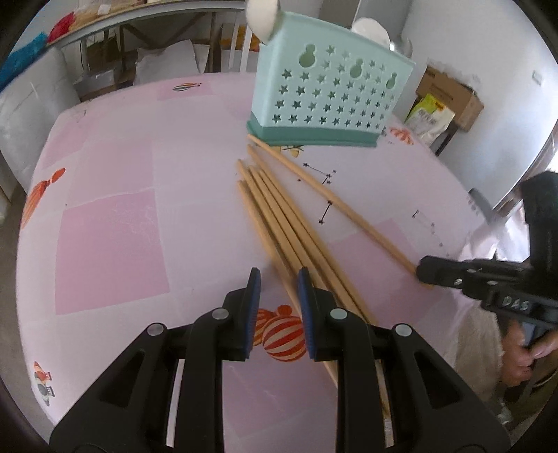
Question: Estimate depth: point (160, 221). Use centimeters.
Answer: Maybe 14 cm.

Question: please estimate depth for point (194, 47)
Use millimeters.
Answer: 1005 mm.

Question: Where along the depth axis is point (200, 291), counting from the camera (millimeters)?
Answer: I'd estimate 120 mm.

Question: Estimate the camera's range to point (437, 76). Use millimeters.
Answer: Maybe 981 mm.

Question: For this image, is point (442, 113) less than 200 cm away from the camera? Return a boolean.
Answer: true

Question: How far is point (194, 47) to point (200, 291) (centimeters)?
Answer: Roughly 161 cm.

